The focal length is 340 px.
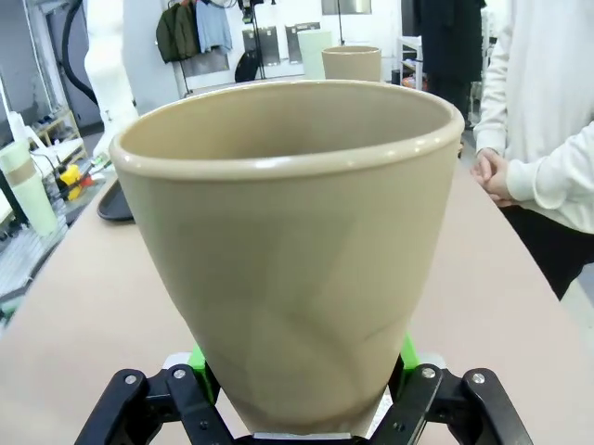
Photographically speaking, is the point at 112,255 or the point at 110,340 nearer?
the point at 110,340

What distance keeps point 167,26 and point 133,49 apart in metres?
0.627

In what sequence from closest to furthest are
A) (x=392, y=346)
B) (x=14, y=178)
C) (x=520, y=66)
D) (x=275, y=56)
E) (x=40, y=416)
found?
(x=392, y=346) → (x=40, y=416) → (x=520, y=66) → (x=14, y=178) → (x=275, y=56)

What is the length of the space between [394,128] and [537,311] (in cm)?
25.8

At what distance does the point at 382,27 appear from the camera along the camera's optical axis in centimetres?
355.1

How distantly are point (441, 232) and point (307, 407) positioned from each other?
0.974 feet

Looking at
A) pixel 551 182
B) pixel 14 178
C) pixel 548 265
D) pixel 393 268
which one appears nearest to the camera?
pixel 393 268

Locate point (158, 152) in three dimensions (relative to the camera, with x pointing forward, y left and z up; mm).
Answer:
(85, 38, 22)

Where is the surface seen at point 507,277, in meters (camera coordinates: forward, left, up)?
(0.277, -0.200, -0.042)

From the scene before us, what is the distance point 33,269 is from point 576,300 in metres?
2.003

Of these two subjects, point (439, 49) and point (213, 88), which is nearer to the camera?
point (439, 49)

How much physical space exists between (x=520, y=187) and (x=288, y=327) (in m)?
0.568

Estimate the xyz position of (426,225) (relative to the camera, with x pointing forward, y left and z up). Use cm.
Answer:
(6.2, -2.5, 0.2)

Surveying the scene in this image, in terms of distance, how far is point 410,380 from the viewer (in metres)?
0.092

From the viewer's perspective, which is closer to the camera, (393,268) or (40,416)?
(393,268)

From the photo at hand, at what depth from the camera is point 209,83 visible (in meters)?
3.993

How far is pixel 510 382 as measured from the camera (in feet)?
0.651

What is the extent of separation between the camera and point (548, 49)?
15.16 inches

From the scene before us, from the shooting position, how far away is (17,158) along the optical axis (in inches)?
22.35

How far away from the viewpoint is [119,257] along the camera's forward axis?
1.186 feet

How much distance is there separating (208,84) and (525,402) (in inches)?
179.19

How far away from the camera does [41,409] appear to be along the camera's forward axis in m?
0.204

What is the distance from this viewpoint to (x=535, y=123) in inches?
18.37
